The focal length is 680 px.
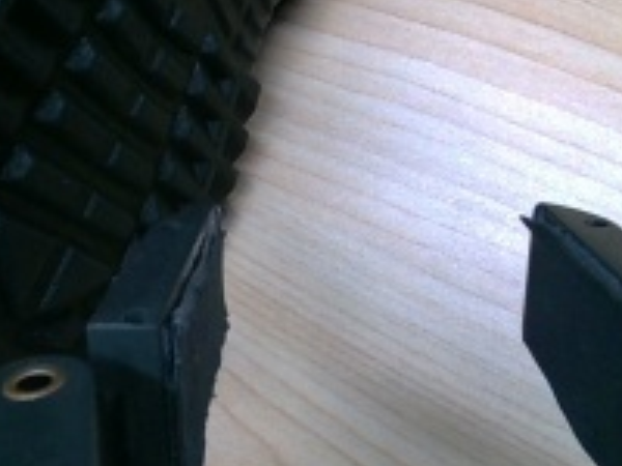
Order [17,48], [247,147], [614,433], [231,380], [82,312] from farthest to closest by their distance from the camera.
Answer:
[247,147]
[231,380]
[82,312]
[17,48]
[614,433]

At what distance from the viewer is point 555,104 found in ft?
0.552

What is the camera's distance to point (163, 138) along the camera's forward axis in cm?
13.2

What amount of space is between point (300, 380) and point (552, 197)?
0.073 meters

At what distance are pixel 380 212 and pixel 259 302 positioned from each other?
36mm

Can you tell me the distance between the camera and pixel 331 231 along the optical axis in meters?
0.162

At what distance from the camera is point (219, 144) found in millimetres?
149

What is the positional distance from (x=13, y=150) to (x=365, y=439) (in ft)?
0.295

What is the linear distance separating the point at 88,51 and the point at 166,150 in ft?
0.098

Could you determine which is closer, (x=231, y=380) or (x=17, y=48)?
(x=17, y=48)

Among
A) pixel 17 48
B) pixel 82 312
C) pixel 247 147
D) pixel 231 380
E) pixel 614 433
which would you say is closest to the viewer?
pixel 614 433

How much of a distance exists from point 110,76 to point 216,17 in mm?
35

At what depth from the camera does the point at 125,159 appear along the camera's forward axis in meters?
0.125

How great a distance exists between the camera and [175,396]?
0.070m

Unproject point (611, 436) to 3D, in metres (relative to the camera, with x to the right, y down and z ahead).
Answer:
(0.035, 0.024, 0.079)

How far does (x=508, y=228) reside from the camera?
158mm

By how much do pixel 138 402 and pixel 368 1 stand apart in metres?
0.146

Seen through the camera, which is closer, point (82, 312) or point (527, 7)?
point (82, 312)

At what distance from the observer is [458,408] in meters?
0.145

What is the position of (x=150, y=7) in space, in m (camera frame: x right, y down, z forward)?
(-0.029, -0.042, 0.123)

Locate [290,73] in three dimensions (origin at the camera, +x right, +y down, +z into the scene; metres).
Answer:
(-0.005, -0.043, 0.179)

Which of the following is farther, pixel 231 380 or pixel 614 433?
pixel 231 380

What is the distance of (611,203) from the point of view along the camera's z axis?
158 millimetres
